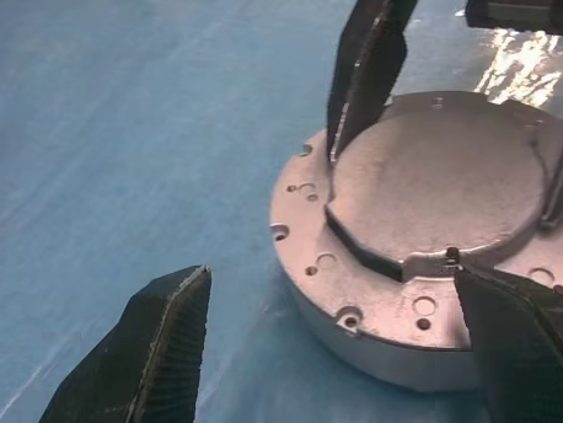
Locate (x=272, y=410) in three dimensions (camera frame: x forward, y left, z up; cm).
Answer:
(14.2, 0.3, -6.0)

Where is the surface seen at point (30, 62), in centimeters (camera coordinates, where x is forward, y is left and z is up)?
(32.5, 16.8, 10.0)

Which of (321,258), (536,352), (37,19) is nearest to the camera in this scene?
(536,352)

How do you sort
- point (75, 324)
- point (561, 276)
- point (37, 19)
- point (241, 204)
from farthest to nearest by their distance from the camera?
point (37, 19), point (241, 204), point (75, 324), point (561, 276)

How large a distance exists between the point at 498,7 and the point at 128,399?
15.9 centimetres

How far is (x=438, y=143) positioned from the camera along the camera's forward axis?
147 mm

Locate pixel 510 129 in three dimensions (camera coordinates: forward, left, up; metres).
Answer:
(0.143, -0.067, 0.024)

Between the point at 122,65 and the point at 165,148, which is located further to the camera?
the point at 122,65

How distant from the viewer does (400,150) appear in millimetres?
148

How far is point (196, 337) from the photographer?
0.295 ft

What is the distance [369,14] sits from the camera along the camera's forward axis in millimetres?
157

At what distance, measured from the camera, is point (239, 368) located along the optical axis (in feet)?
0.500

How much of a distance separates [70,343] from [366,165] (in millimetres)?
118

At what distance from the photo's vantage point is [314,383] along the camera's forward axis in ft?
0.474

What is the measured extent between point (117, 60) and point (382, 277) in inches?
9.61

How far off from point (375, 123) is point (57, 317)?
134 millimetres

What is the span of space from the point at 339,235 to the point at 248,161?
0.087 metres

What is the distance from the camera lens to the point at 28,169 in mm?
245

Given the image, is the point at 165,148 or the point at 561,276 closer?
the point at 561,276

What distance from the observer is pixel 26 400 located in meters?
0.158

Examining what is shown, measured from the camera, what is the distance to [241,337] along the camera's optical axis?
159 millimetres

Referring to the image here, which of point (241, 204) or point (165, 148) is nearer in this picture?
point (241, 204)

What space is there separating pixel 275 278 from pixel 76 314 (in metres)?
0.074
